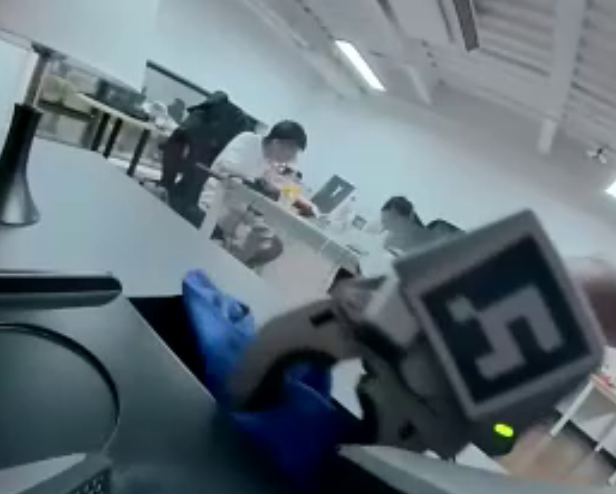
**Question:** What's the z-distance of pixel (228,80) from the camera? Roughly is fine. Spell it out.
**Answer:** three hundred seventy-six centimetres

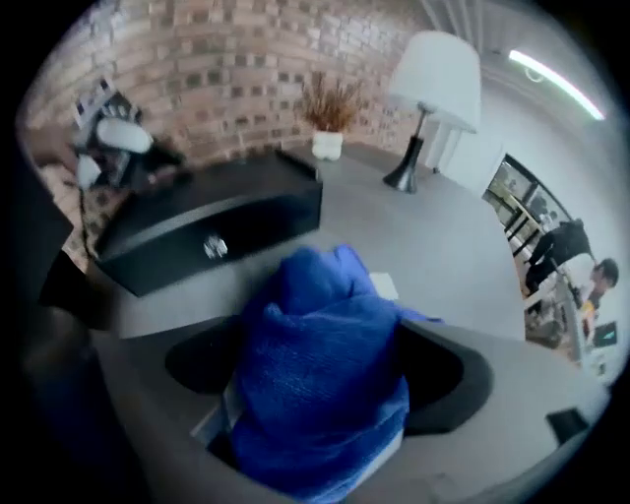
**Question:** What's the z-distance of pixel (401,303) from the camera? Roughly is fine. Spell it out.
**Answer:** fourteen centimetres

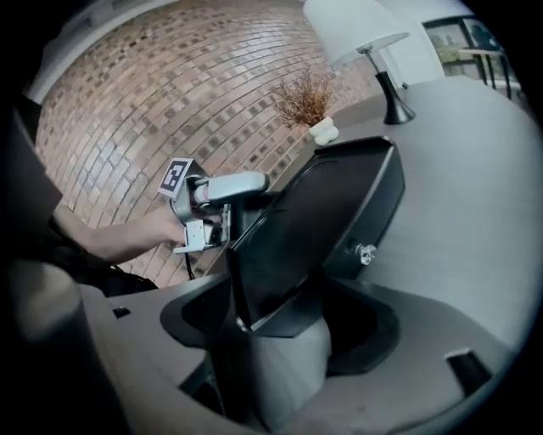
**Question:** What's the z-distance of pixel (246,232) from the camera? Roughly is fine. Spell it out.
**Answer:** twenty-two centimetres

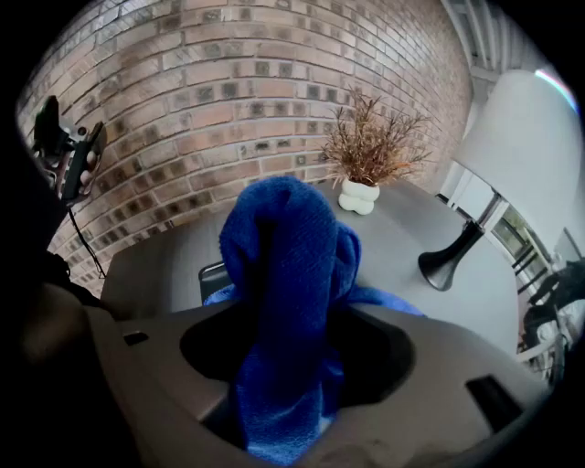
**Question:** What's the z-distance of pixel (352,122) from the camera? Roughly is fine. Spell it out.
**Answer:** forty-seven centimetres

